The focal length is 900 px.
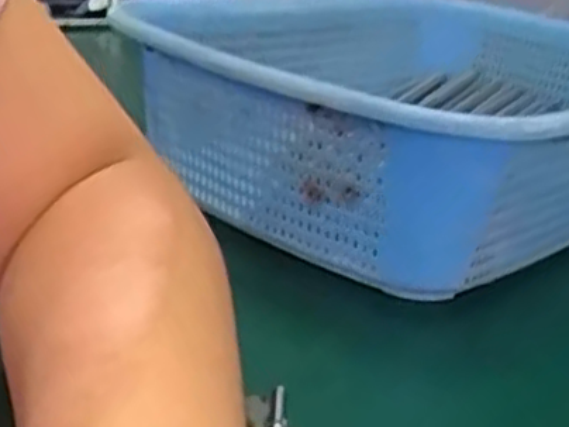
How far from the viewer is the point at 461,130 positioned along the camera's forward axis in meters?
0.32

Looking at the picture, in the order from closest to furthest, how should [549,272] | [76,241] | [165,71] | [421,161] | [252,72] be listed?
[76,241] → [421,161] → [252,72] → [165,71] → [549,272]

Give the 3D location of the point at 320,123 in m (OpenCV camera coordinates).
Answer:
(0.014, -0.036, 0.358)

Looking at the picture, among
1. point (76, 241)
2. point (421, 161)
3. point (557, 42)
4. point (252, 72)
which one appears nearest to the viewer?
point (76, 241)

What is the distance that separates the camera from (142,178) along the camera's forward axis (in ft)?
0.91

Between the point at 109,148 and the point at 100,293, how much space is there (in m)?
0.06

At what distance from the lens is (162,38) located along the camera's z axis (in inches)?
16.05

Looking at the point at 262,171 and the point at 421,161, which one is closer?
the point at 421,161

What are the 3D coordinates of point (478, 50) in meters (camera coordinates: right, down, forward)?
(0.132, -0.111, 0.608)

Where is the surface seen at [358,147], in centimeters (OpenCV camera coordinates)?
(2.9, -2.6, 35.0)

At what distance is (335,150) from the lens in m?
0.36

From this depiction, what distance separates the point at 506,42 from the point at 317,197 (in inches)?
10.92

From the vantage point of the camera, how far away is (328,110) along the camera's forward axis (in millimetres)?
351

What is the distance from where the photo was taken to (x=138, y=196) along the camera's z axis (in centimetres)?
27.0

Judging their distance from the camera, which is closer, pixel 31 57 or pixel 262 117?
pixel 31 57

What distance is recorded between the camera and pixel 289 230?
0.40 meters

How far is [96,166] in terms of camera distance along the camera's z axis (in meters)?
0.28

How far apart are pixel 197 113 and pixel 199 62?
0.084 ft

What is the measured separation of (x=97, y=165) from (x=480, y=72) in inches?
15.52

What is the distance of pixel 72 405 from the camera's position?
19.9 cm

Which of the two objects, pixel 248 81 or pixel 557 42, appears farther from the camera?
pixel 557 42

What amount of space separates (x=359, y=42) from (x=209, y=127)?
240mm
